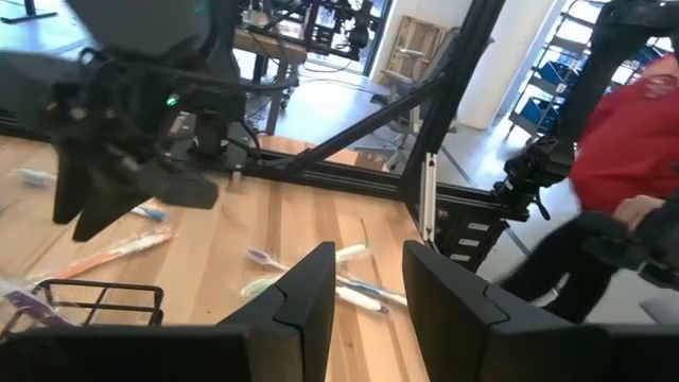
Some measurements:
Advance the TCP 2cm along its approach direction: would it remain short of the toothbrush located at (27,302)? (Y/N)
Y

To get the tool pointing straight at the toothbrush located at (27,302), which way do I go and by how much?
18.4cm left, 6.5cm down

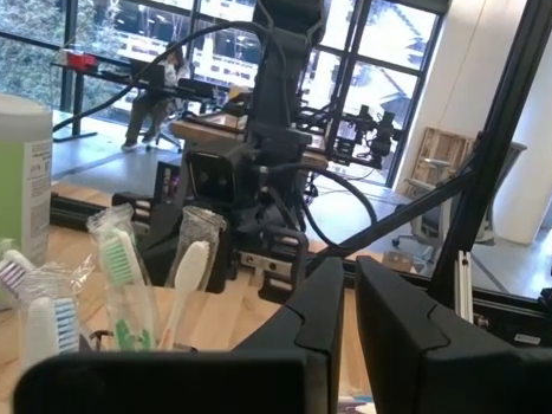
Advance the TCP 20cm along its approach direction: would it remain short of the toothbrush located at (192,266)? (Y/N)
N

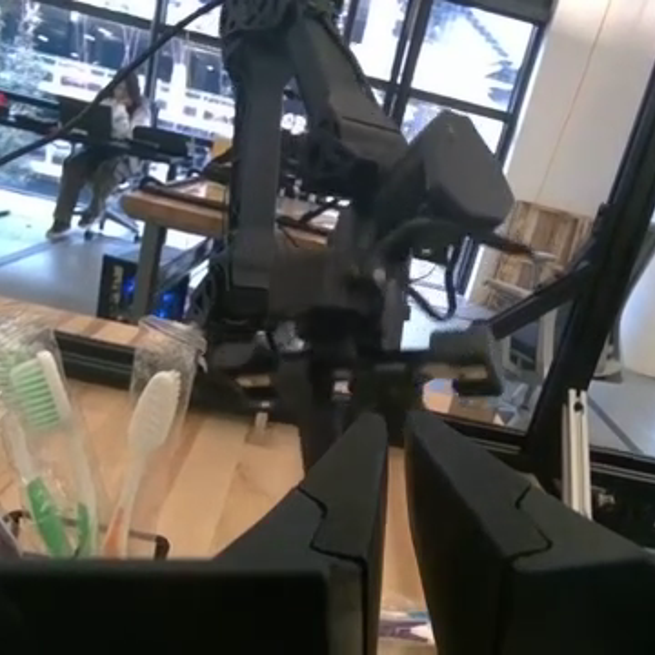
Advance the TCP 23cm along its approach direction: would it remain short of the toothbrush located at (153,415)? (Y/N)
N

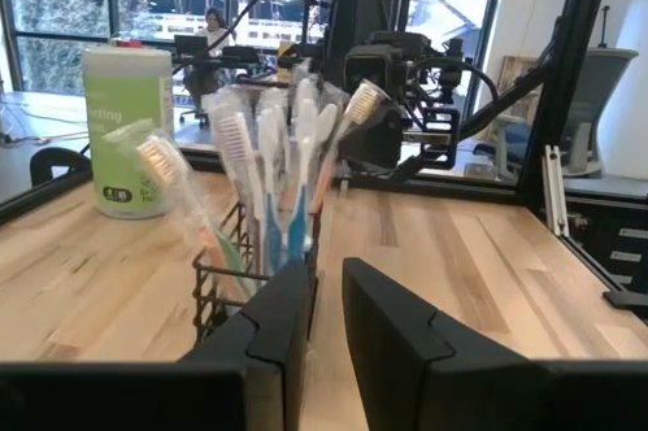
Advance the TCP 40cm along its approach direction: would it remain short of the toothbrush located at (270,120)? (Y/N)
N

